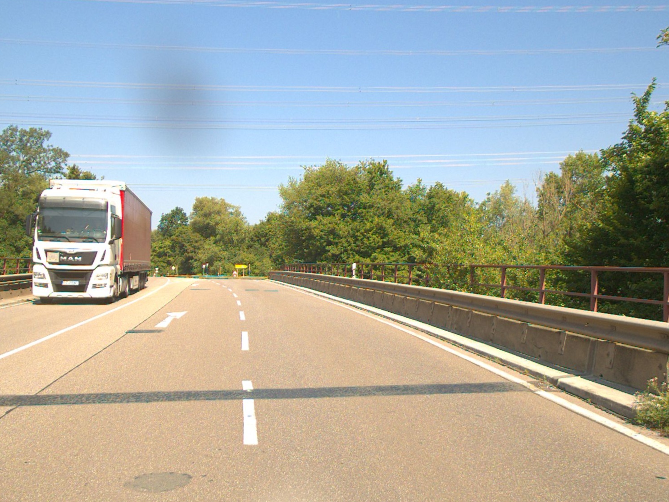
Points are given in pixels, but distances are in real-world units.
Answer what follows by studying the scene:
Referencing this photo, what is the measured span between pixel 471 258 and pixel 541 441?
11.4 meters

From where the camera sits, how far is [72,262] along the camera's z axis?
930 inches

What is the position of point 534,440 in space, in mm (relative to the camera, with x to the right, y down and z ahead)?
(1694, 1528, 6199)

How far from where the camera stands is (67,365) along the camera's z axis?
1001 cm

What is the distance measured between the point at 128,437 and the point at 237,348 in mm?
5937

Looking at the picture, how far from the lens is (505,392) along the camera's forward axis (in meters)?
8.31

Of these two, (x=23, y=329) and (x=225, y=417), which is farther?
(x=23, y=329)

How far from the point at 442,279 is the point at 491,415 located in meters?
10.7

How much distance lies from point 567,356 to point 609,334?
3.88ft

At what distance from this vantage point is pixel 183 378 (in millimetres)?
9078

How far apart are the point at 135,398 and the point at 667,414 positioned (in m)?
5.27

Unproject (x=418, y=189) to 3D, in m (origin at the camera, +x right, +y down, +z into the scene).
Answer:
(7.75, -5.37, 67.64)

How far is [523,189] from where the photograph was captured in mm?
65792

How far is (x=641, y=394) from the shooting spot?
281 inches

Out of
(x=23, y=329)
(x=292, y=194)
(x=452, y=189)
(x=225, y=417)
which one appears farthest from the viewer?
(x=452, y=189)

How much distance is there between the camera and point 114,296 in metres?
24.7

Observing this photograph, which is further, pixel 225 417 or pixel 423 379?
pixel 423 379

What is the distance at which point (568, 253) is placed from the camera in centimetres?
1678

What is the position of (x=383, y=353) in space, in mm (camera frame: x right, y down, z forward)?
(779, 1546, 11572)

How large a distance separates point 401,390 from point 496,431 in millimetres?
1944

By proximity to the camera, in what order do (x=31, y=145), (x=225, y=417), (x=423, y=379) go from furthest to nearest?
(x=31, y=145) → (x=423, y=379) → (x=225, y=417)

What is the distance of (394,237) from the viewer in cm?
6118

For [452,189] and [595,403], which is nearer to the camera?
[595,403]
